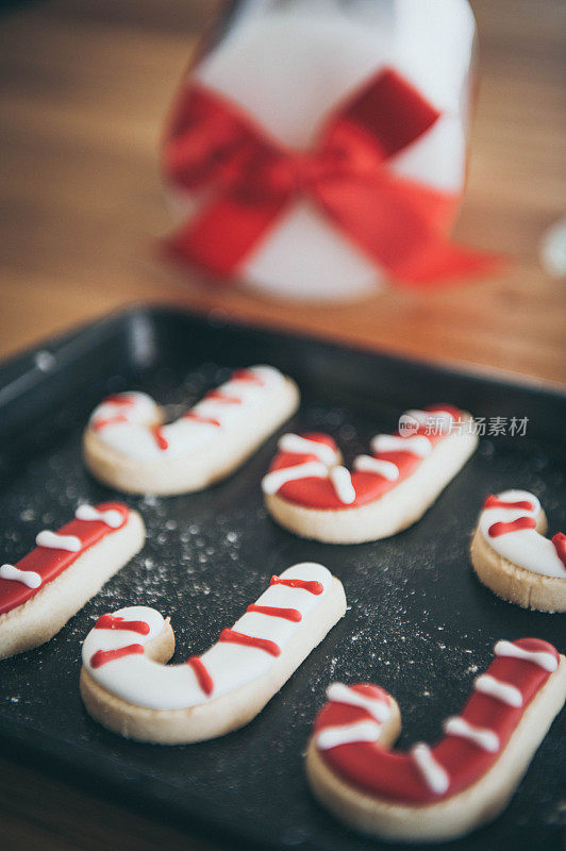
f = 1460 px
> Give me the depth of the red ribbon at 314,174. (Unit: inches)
It's about 21.0 in away.
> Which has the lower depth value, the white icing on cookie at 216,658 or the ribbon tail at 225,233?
The white icing on cookie is closer to the camera.
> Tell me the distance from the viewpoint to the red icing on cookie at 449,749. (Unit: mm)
363 mm from the camera.
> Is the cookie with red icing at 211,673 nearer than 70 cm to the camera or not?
yes
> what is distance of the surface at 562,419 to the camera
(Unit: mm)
Estimated at 475 mm.
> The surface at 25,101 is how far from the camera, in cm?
Depth: 73.5 cm.
